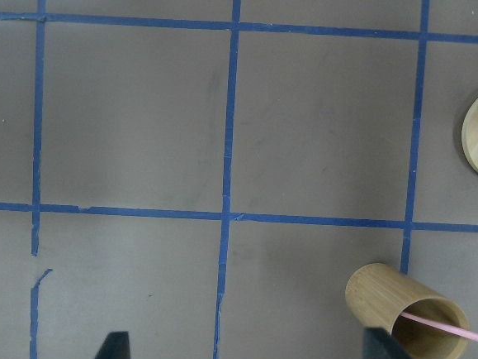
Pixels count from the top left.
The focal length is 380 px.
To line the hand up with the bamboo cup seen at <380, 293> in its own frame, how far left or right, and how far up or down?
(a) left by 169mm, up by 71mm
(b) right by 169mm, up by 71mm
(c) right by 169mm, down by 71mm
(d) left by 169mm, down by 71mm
c
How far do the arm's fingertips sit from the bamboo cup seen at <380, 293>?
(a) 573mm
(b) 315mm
b
